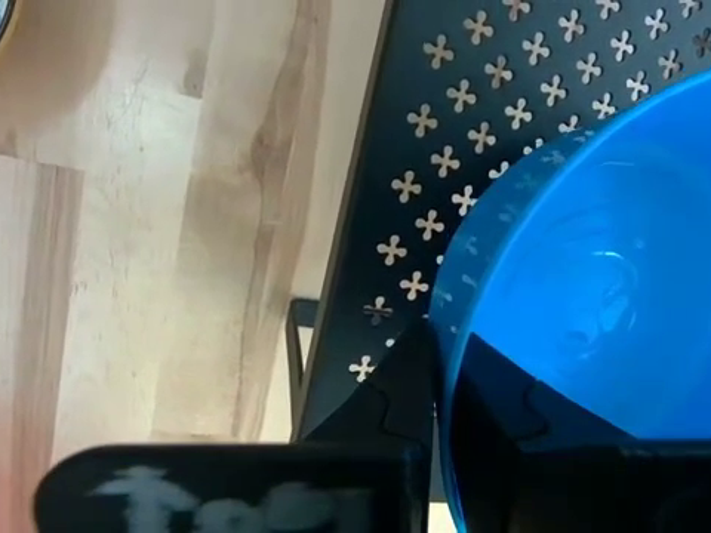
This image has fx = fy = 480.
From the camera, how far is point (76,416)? Around 256 mm.
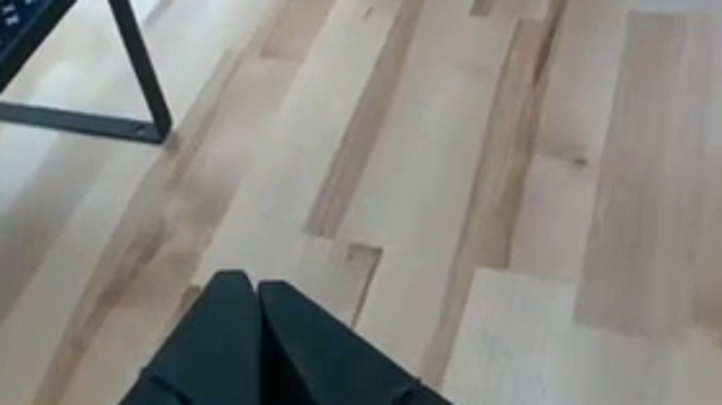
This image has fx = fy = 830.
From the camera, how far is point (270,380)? Around 87 mm.
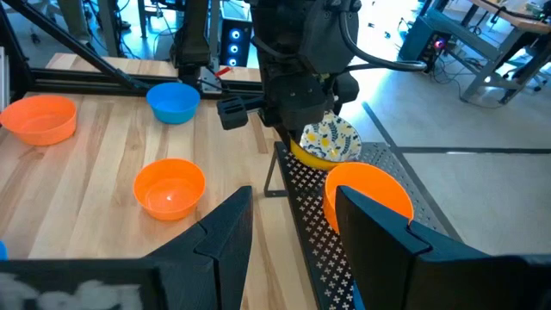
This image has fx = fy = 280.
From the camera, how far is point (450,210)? Around 1901 mm.
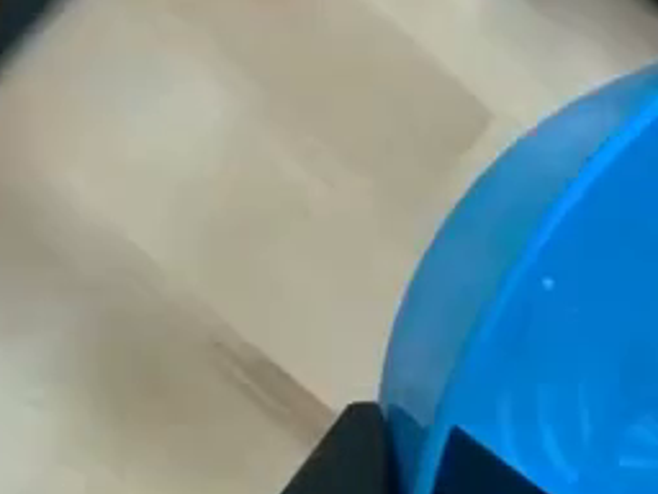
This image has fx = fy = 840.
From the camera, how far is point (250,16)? Around 222 mm.
